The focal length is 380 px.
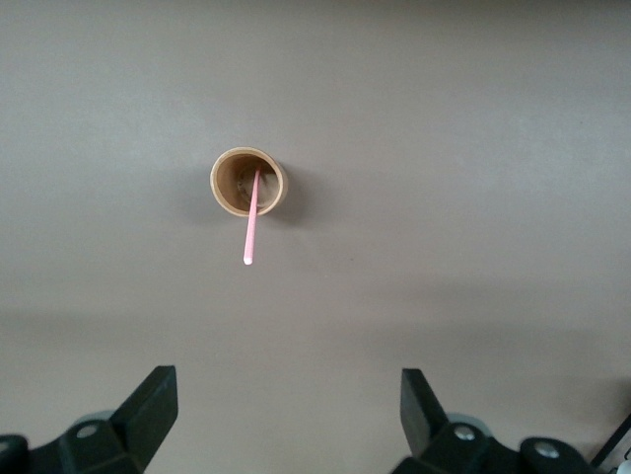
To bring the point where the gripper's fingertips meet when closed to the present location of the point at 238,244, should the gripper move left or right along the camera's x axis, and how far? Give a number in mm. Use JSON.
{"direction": "left", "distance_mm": 108}

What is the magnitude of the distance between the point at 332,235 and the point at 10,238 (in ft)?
1.572

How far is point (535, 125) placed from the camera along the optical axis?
21.37 inches

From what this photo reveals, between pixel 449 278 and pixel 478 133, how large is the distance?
0.706 feet

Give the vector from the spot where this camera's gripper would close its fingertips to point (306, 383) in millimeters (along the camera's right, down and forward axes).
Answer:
(-8, 165, 427)

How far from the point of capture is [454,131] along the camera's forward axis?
54.5 centimetres

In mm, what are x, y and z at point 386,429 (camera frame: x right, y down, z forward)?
(109, 301, 600)

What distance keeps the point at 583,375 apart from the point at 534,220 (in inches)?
10.24

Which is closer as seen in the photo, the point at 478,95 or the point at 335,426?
the point at 478,95

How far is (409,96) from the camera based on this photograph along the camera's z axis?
53.9cm

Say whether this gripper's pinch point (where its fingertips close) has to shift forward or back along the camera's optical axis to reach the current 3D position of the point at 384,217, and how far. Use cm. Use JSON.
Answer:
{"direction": "forward", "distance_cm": 39.6}

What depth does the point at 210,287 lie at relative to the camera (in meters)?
0.572

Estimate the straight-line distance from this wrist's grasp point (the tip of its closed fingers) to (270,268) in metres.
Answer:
0.410

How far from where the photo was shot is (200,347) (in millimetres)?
583

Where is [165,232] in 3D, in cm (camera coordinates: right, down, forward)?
(-22.6, -0.9, 56.2)

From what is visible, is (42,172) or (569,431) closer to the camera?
(42,172)

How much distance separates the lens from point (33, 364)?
58.4 centimetres

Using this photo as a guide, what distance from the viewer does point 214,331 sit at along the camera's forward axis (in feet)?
1.903

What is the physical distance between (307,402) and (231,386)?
121 millimetres

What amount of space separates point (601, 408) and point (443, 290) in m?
0.322

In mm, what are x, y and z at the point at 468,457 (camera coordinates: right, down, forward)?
(38, 55, 95)

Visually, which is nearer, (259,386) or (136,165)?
(136,165)

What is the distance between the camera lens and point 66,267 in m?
0.566

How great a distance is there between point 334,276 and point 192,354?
0.249 meters

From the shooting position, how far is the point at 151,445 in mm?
124
